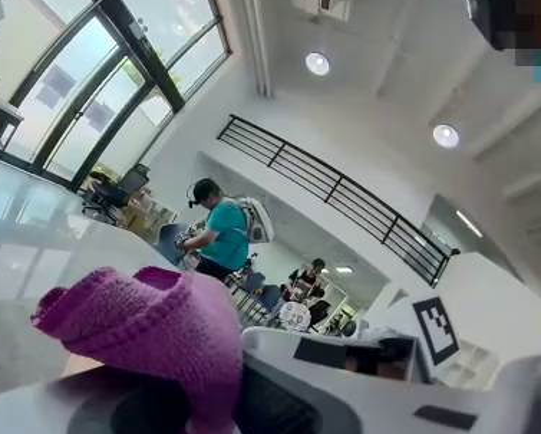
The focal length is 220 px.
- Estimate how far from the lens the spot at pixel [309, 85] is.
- Roughly 19.0 ft
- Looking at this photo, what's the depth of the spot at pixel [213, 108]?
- Roughly 16.0 ft
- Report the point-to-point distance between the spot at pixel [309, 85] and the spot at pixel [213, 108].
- Roughly 9.2 ft
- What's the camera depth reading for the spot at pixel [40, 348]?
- Roughly 0.4 ft
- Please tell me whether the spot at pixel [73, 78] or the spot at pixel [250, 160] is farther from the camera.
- The spot at pixel [250, 160]
